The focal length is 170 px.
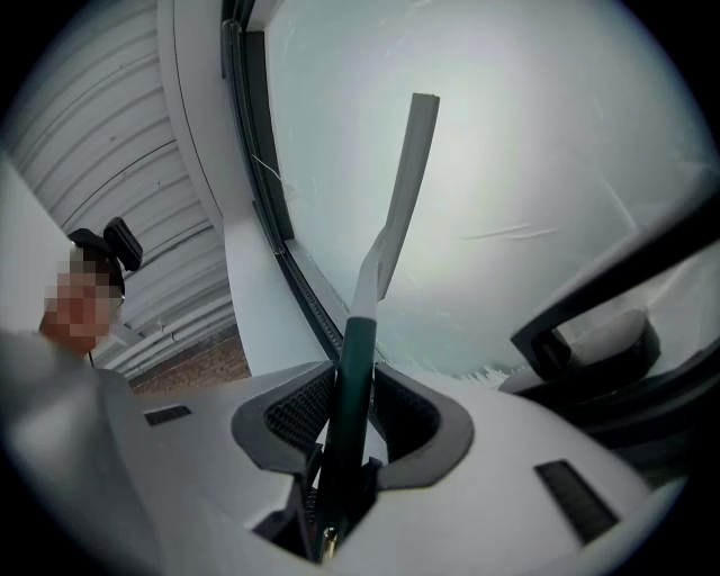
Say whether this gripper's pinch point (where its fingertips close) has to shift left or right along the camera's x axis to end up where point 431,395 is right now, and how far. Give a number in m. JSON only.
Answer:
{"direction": "right", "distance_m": 0.040}

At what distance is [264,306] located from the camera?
2.010 ft

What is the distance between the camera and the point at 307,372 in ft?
0.274

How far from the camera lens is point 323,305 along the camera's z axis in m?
0.564

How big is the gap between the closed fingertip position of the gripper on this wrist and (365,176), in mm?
280

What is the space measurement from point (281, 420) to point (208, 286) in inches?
85.08

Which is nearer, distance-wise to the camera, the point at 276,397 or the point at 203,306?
the point at 276,397

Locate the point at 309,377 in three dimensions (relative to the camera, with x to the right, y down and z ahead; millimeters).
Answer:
(-24, 50, 80)

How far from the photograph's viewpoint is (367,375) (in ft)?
0.322

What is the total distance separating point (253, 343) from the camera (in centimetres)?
51.6

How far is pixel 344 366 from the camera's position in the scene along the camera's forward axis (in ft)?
0.329

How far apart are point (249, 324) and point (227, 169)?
1065 mm

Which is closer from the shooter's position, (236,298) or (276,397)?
(276,397)

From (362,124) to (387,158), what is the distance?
72 mm

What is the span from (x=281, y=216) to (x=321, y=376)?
688mm

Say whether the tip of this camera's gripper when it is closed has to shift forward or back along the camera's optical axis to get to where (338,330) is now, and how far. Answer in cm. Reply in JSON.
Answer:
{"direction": "forward", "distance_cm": 40.5}

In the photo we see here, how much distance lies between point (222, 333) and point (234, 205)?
141.2 centimetres

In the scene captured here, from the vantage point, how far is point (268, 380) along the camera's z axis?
68 mm

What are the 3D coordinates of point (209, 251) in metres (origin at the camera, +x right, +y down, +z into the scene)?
(-1.421, -0.293, 1.329)

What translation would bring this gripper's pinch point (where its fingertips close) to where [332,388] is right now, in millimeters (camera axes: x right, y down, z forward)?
(-9, 16, -8)

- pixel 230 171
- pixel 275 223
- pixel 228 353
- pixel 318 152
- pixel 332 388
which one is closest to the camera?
pixel 332 388

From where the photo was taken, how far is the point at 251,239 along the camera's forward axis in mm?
882

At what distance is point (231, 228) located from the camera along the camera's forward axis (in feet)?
3.120

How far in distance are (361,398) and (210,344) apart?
7.322ft

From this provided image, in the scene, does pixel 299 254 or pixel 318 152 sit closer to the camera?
pixel 318 152

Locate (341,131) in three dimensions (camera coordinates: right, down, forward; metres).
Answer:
(-0.027, -0.268, 0.242)

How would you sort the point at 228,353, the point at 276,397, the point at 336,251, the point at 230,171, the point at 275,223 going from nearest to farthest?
the point at 276,397, the point at 336,251, the point at 275,223, the point at 230,171, the point at 228,353
